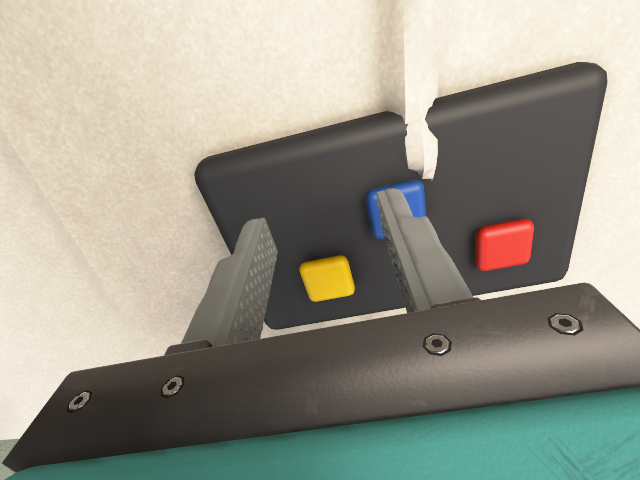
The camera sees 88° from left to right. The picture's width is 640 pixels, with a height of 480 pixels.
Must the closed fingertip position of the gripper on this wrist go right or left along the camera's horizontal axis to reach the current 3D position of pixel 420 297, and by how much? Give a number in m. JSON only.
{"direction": "right", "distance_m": 0.024}

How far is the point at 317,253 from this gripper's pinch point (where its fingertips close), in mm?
60

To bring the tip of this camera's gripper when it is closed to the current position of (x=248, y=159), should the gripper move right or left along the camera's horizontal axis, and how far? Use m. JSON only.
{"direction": "left", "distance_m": 0.041}

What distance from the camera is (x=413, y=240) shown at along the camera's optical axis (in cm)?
10.5

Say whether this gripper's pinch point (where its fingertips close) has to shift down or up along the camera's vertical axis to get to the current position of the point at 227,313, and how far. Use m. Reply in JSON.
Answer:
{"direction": "down", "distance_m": 0.030}

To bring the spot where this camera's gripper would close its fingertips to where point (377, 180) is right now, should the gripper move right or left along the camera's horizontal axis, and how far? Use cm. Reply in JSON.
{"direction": "right", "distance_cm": 3.0}

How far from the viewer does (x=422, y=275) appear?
0.090 meters

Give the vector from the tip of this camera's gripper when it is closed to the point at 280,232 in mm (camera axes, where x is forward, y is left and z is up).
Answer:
(49, 26, -3)

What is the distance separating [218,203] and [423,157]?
0.381 ft

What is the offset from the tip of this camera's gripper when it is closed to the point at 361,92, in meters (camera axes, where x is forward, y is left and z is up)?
(0.024, -0.020, 0.071)

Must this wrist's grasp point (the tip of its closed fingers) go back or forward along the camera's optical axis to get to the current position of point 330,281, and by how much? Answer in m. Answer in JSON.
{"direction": "forward", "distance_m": 0.058}

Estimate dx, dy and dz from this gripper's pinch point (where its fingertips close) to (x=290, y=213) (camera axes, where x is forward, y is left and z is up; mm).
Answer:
(42, 19, 8)

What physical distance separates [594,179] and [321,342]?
23.5 centimetres

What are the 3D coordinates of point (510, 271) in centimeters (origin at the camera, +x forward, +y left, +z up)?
(21.8, -12.6, -2.1)

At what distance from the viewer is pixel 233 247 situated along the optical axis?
20.9cm

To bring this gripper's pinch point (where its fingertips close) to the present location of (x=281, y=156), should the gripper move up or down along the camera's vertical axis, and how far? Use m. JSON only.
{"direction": "up", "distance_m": 0.037}

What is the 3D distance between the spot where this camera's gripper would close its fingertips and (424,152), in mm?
65

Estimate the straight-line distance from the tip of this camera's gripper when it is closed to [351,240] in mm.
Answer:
56

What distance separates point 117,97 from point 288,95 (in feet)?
0.314

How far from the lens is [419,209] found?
18.2 centimetres
